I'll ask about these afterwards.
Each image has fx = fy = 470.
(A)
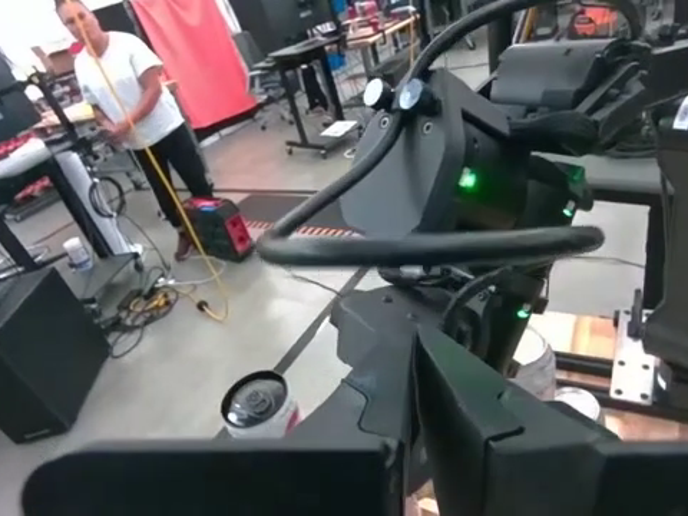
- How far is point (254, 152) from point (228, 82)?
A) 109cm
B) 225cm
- A
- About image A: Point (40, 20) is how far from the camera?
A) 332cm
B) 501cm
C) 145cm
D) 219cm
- B
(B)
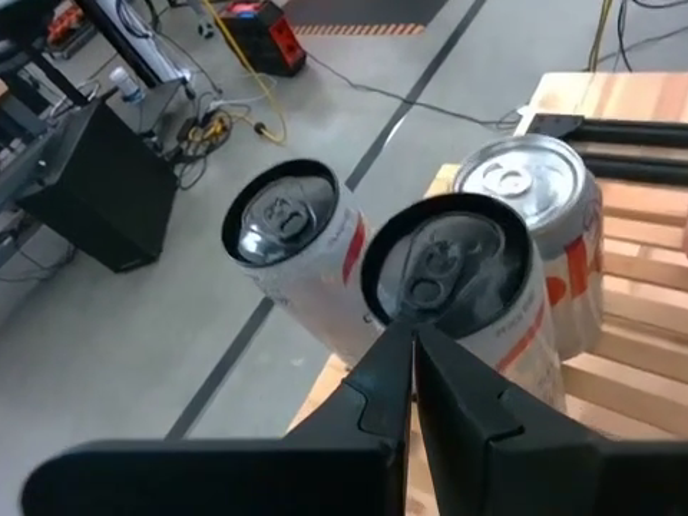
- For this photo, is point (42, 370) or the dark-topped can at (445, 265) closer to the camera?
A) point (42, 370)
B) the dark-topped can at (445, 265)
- B
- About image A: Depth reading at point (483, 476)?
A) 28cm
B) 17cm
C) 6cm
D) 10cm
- C
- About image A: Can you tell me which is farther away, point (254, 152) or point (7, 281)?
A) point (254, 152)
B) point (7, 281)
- A
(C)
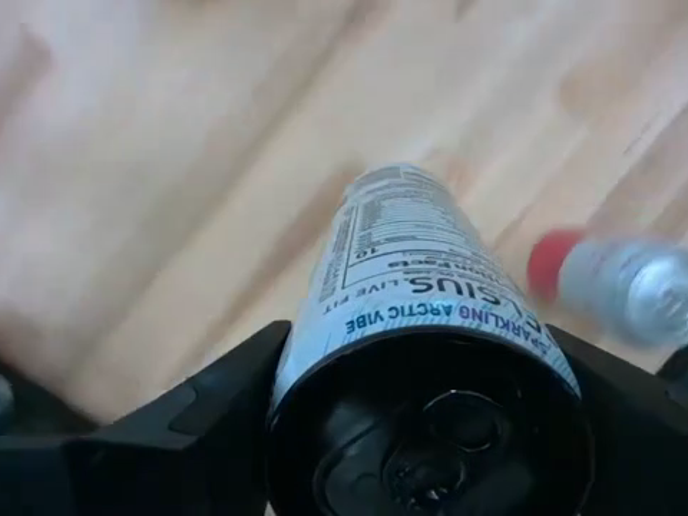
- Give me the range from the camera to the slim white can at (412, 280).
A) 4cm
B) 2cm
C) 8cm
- C
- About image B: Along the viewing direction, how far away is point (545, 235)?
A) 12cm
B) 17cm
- B
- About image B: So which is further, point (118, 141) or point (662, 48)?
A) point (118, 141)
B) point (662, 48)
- A
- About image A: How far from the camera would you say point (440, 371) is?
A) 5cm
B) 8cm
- B
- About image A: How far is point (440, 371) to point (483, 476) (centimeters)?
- 2cm.
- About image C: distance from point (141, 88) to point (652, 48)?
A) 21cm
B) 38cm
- B
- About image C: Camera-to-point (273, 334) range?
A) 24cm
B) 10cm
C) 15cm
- B
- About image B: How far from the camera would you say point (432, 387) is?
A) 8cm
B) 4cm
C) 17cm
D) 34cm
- A
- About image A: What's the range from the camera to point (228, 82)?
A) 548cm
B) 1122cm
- A
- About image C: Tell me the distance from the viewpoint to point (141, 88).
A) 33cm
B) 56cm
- A
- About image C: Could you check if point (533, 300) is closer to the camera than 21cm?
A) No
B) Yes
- A
